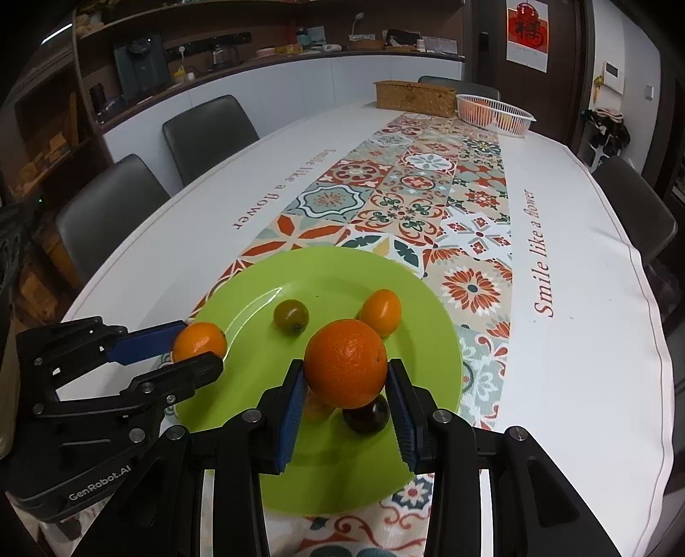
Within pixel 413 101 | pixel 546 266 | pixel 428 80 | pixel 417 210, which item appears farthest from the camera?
pixel 428 80

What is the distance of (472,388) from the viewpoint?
0.17m

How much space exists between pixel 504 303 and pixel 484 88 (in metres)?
1.07

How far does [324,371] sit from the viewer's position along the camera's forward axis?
0.343 ft

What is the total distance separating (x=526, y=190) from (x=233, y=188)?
1.650 feet

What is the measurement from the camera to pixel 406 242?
0.28 meters

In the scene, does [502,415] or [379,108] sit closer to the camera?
[502,415]

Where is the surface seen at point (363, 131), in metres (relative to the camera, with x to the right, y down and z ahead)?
(0.040, -0.385, 0.537)

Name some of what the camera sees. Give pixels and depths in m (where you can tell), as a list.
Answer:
- green tomato (291,316): 0.195 m
- patterned runner (410,201): 0.327 m
- white counter (577,342)
- white basket (494,114): 0.528 m
- larger orange (344,362): 0.103 m

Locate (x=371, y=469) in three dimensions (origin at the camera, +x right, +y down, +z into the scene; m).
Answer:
(0.015, 0.104, 0.132)

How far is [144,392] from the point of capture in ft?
0.28

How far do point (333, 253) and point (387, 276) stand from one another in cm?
5.5

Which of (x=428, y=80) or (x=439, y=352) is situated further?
(x=428, y=80)

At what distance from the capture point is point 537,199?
0.33m

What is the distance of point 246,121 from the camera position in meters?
0.88

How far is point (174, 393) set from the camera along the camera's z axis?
0.10 metres

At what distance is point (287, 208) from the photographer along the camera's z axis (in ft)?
1.11

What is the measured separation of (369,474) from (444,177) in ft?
1.32
